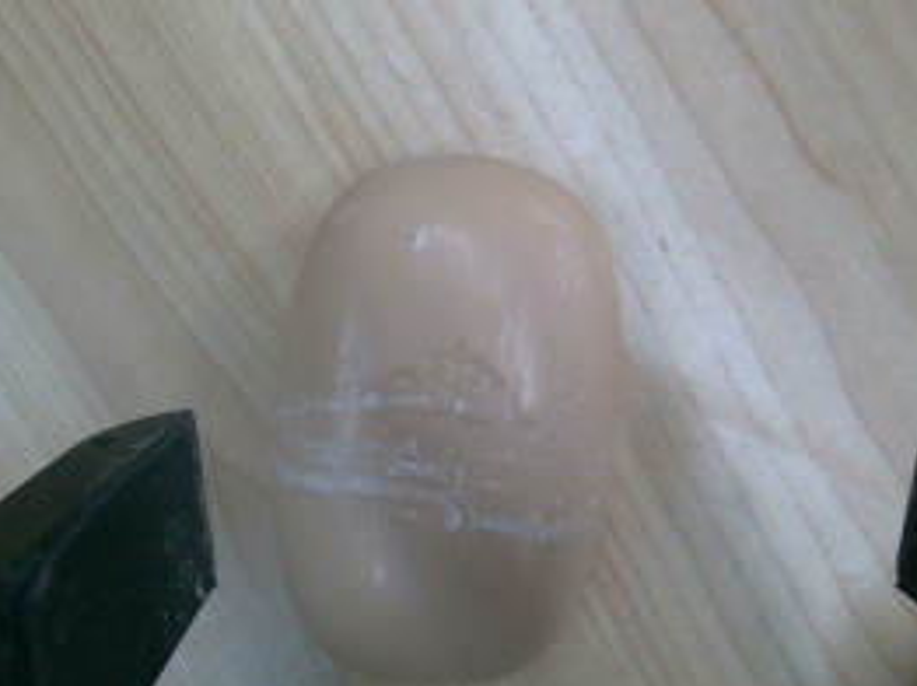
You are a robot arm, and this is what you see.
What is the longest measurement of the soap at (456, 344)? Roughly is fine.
Roughly 9 centimetres
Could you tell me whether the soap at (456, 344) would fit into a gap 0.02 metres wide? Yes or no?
No
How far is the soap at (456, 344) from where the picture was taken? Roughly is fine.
Roughly 12 centimetres
